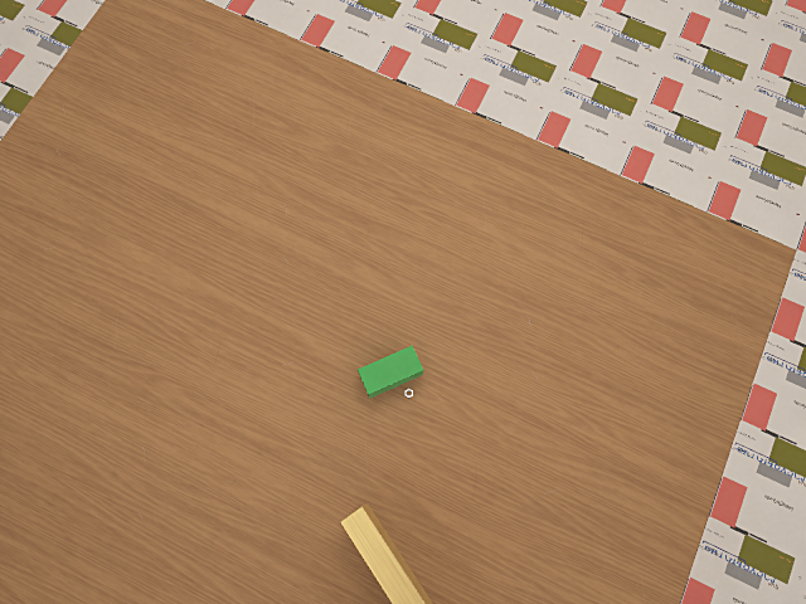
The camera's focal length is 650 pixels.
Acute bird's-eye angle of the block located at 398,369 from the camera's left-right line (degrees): 24°
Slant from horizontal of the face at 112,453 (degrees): 0°
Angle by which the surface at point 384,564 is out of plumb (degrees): 90°
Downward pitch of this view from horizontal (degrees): 74°
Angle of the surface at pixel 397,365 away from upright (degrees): 90°
